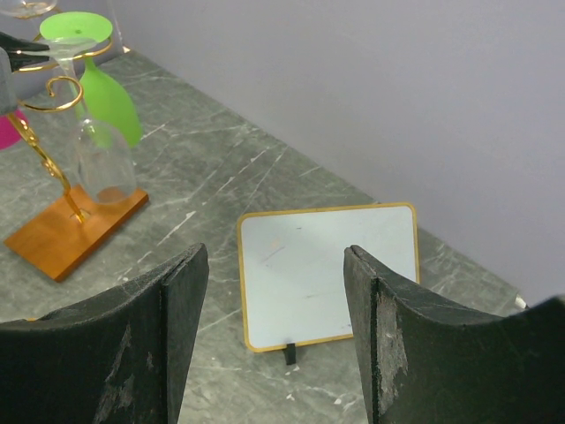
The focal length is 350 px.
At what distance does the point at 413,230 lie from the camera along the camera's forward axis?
1.907 ft

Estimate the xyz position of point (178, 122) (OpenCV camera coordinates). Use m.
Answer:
(-0.258, -0.203, 0.808)

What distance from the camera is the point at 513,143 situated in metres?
0.507

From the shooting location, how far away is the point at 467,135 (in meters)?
0.543

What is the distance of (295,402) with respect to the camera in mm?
514

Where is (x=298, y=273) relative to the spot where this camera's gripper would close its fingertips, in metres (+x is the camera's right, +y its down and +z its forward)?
(0.018, 0.082, 0.388)

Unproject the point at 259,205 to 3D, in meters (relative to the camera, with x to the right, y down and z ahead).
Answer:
(-0.061, -0.008, 0.706)

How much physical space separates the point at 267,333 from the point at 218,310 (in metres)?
0.101

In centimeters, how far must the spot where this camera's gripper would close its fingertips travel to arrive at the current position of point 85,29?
41.7

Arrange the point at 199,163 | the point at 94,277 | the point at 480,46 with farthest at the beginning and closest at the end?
the point at 199,163 > the point at 94,277 > the point at 480,46

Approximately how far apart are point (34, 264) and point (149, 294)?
23.91 inches

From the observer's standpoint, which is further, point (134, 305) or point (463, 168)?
point (463, 168)

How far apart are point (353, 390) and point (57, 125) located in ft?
2.609

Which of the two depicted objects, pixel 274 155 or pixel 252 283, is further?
pixel 274 155

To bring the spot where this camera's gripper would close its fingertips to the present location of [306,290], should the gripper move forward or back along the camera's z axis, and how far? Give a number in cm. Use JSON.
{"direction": "forward", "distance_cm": 39.1}

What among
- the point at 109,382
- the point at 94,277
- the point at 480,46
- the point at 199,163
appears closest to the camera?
the point at 109,382

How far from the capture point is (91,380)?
0.201 feet

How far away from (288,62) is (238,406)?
59.7 centimetres

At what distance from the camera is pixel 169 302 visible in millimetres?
97

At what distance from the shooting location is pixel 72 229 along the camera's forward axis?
1.968 feet

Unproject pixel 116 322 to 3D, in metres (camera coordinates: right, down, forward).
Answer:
(-0.034, 0.022, 0.068)

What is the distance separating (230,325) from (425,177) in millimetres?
436

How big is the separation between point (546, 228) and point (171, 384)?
25.28 inches

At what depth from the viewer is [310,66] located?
64.1 cm

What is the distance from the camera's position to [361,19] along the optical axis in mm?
529

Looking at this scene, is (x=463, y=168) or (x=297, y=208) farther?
(x=297, y=208)

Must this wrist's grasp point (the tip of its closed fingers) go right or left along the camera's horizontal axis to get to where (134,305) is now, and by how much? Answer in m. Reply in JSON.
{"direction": "left", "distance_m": 0.032}
